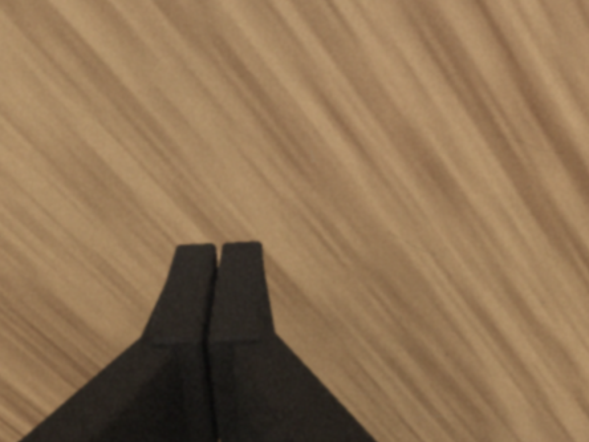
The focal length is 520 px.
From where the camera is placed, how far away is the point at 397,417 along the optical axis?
0.152 m

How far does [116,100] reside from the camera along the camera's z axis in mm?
107

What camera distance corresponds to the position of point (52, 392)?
14.9cm

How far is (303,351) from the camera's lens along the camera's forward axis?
0.461 feet

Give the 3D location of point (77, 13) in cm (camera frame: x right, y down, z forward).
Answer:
(-4.3, -4.1, 9.8)

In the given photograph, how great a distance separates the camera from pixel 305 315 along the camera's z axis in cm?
13.5

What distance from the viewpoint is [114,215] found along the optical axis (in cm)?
12.1

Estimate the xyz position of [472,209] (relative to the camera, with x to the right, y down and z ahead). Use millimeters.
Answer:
(40, -3, 120)

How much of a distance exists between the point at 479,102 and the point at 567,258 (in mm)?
45

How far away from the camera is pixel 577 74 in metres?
0.105

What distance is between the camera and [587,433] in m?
0.155

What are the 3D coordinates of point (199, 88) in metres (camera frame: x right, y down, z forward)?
(-0.020, -0.027, 0.106)

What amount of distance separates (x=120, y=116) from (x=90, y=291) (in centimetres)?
4.8

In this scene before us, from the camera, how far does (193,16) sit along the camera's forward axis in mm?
99
